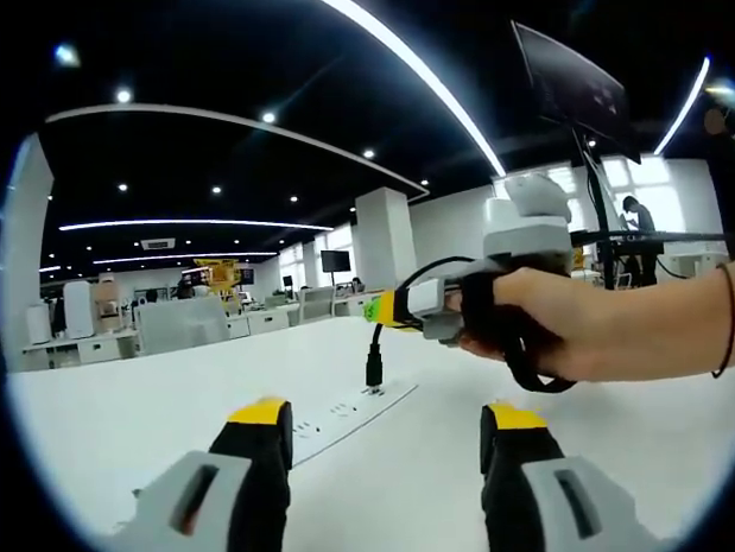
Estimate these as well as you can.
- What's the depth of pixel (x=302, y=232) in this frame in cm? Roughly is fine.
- ~573 cm.
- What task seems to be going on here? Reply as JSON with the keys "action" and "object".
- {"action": "plugging in or unplugging", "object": "black cable connector"}
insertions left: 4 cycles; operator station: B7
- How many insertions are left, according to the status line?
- There are 4 cycles of insertion left.
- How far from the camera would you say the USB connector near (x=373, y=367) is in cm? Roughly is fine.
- ~23 cm.
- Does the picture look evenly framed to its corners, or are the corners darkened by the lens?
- The corners are darkened, as is typical of a very wide fisheye lens.
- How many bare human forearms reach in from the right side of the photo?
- One bare forearm reaches in from the right.
